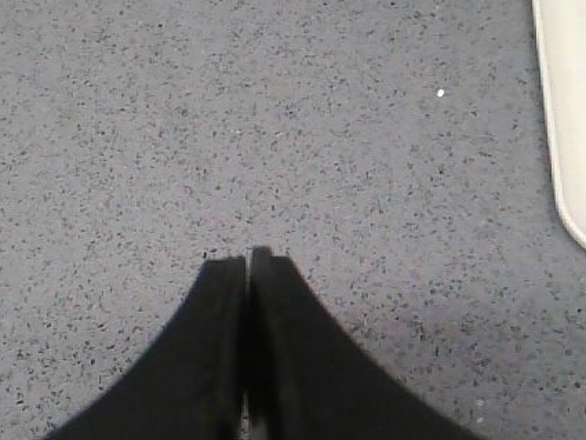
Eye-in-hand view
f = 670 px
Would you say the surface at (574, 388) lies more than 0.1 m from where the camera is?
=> Yes
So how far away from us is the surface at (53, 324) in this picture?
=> 0.340 m
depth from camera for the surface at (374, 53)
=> 0.385 m
